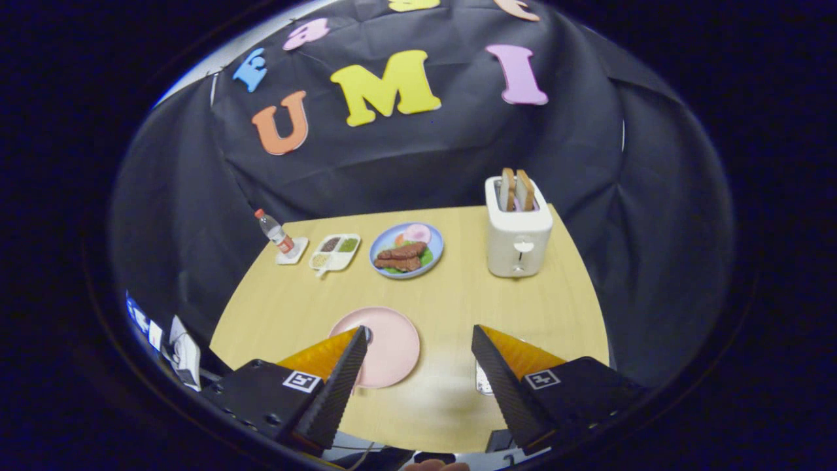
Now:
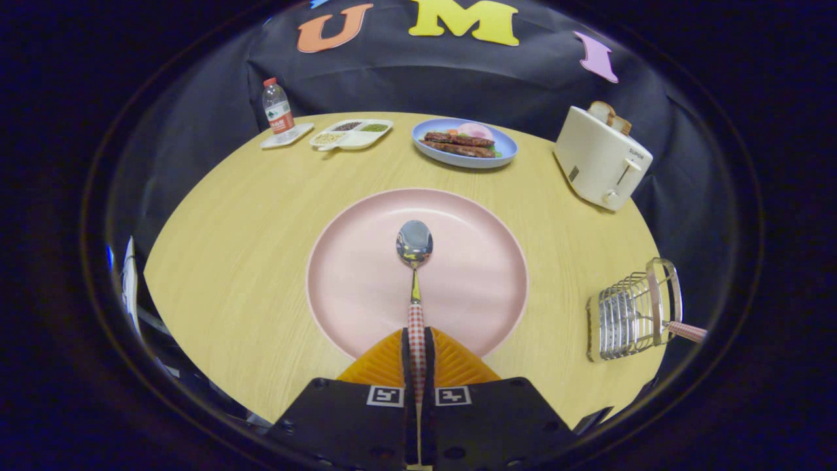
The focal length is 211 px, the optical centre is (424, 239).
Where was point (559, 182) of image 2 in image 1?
[480, 262]
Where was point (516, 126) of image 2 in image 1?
[461, 199]
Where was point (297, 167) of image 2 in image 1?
[307, 286]
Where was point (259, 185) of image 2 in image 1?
[287, 300]
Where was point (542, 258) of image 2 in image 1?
[445, 337]
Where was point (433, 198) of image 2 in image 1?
[379, 312]
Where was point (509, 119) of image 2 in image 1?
[456, 191]
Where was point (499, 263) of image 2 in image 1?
[413, 345]
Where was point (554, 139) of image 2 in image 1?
hidden
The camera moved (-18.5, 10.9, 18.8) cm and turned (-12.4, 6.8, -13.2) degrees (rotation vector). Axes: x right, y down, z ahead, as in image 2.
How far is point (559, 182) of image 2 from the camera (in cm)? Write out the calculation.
In image 1: (480, 262)
Lens distortion: too large to triangulate
Depth by eye ≈ 33.8 cm
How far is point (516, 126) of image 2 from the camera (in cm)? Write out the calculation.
In image 1: (461, 199)
Lens distortion: too large to triangulate
Depth by eye ≈ 54.6 cm
